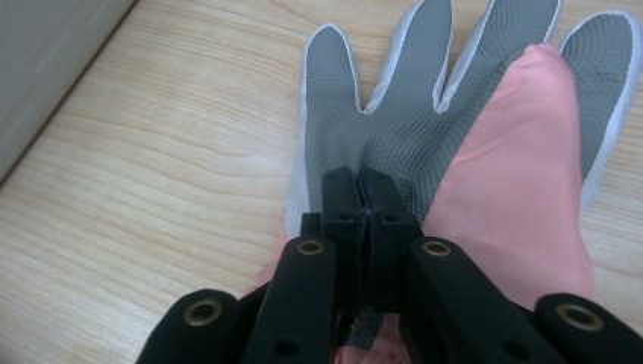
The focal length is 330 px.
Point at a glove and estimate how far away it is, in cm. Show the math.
Location: (490, 144)
Endpoints: (300, 102), (603, 165)
Span in the image = √((603 − 300)² + (165 − 102)²) = 309 px
Real span ≈ 10.8 cm
Depth = focal length × real span ÷ span in the image = 330 × 10.8 ÷ 309 = 11.5 cm
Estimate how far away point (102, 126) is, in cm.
17.4
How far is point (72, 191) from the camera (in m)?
0.161
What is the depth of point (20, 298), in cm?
14.4
